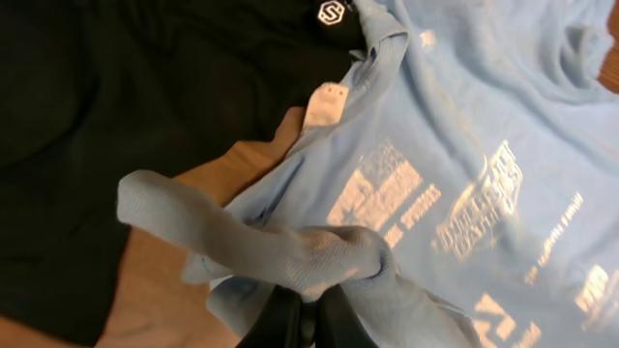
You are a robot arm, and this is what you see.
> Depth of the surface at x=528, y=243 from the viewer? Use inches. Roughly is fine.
11 in
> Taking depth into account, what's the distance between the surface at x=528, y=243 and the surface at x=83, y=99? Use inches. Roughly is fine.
15 in
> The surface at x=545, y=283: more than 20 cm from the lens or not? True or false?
True
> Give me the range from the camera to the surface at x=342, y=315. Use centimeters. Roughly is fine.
7 cm
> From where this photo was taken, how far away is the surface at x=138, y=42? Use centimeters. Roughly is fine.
23 cm
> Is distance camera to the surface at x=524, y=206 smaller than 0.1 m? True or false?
False
